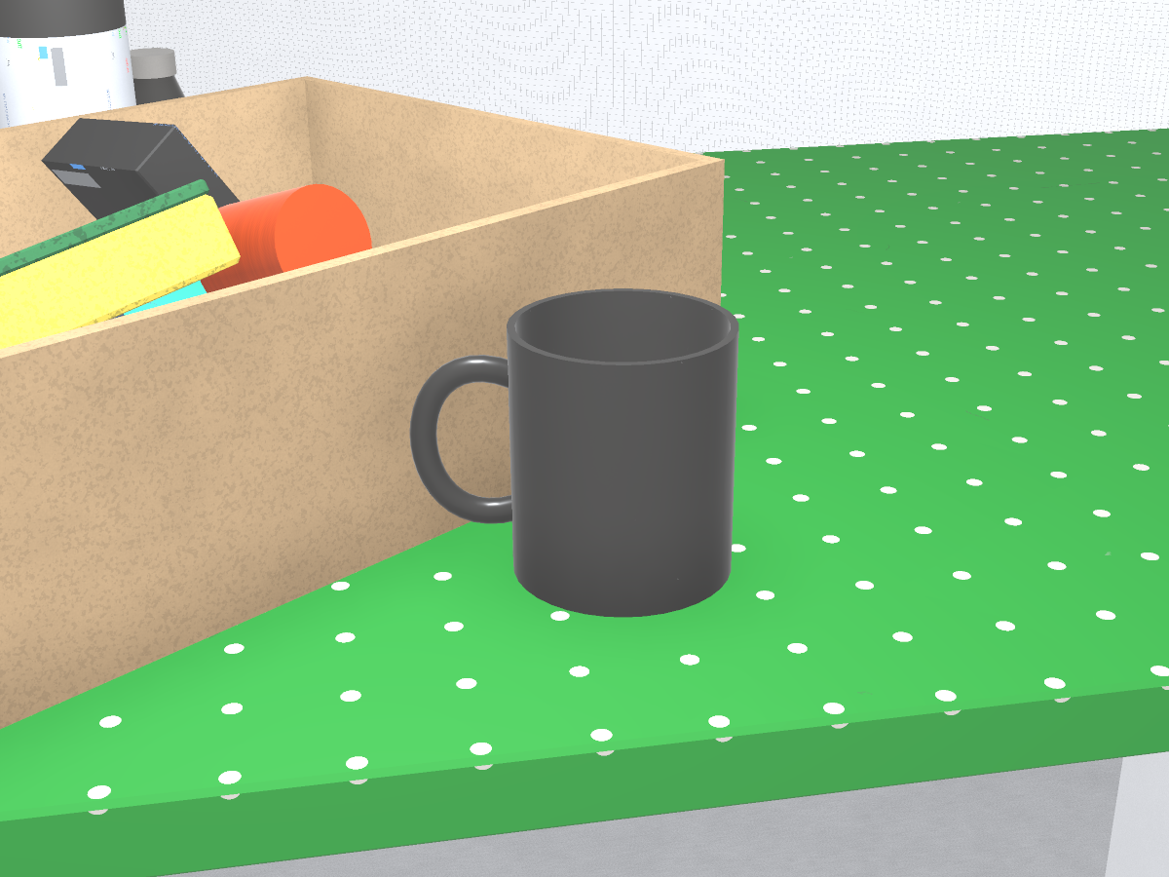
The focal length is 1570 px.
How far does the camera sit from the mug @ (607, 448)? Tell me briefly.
Estimated at 53cm.

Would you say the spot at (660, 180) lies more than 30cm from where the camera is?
Yes.

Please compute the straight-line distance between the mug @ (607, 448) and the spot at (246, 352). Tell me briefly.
Looks like 13cm.

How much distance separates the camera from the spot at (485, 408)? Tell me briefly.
Approximately 62cm.

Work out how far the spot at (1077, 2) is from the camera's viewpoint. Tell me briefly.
Roughly 355cm.

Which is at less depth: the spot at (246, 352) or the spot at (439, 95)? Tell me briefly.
The closer one is the spot at (246, 352).

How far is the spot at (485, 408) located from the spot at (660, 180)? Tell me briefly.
Around 13cm.

